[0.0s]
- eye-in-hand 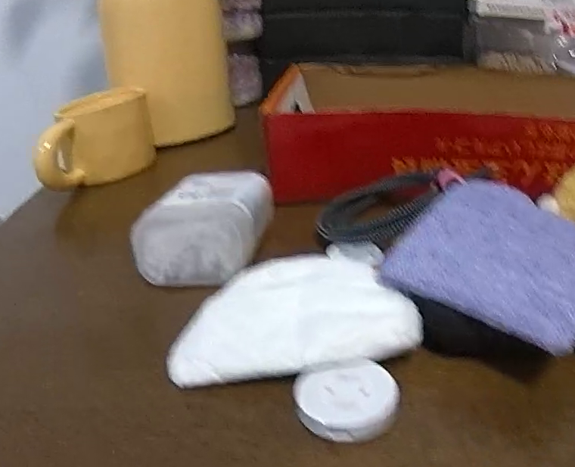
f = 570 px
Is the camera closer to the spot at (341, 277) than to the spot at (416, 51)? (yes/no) yes
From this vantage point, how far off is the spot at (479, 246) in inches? 9.7
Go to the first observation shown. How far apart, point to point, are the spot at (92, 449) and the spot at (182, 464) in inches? 1.7
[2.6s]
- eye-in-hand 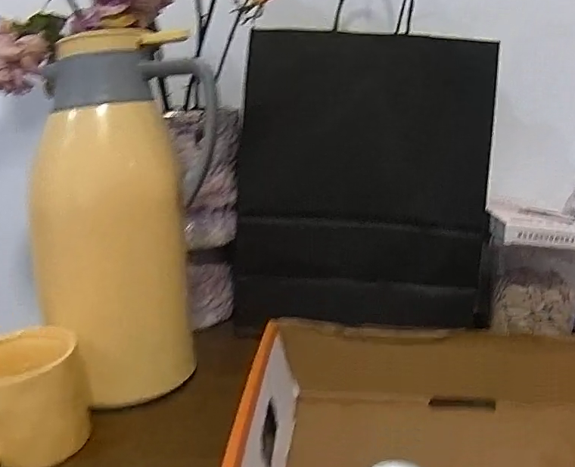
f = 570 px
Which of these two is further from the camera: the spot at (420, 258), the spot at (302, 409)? spot at (420, 258)
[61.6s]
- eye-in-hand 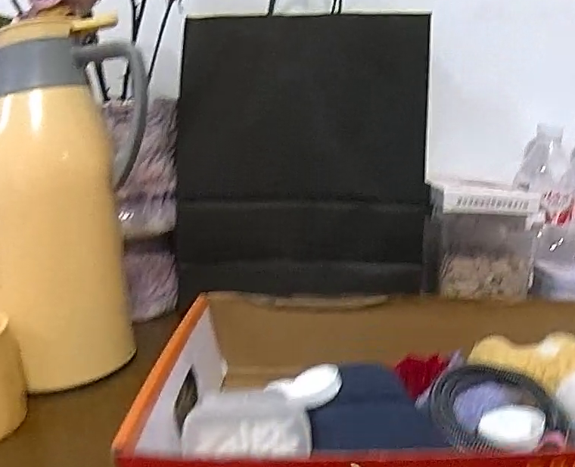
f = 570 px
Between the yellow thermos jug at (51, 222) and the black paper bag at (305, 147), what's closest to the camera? yellow thermos jug
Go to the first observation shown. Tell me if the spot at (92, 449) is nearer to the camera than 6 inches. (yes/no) no
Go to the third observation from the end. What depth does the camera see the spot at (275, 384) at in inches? 9.3
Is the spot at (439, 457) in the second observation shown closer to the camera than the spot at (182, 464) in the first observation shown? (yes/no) no
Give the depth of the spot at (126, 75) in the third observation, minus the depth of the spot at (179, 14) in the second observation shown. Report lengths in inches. -4.0
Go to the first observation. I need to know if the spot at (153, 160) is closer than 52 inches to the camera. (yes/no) yes
